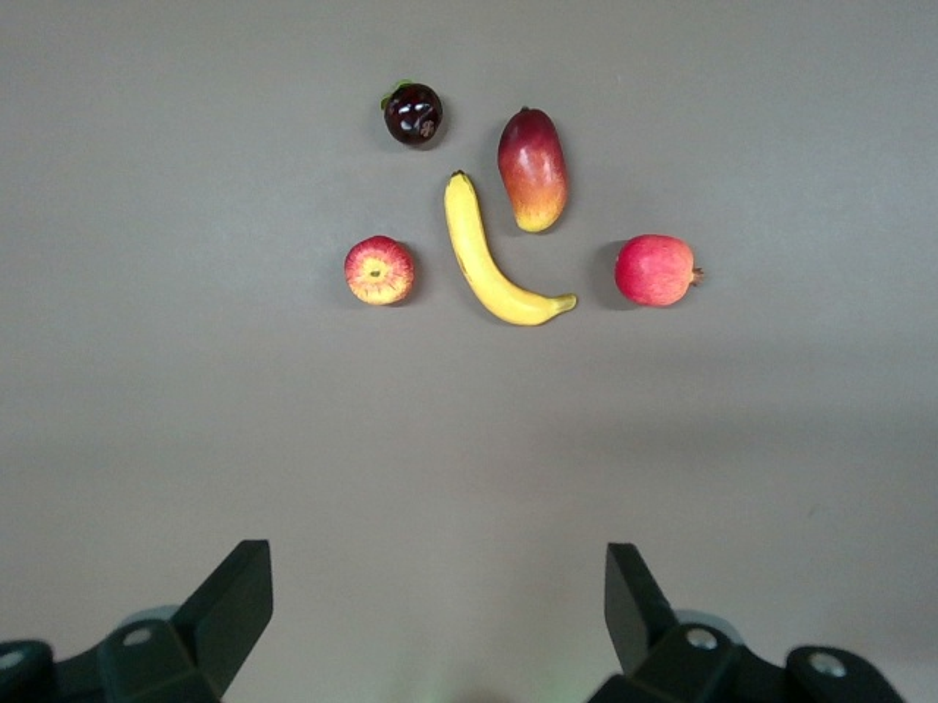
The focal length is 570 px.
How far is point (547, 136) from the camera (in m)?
0.563
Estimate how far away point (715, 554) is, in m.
0.665
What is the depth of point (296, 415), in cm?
67.5
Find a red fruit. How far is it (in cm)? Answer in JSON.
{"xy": [655, 271], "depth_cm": 56.0}
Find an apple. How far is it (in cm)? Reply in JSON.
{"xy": [378, 262], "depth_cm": 58.2}
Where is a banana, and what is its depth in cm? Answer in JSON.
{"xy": [513, 303], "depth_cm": 60.8}
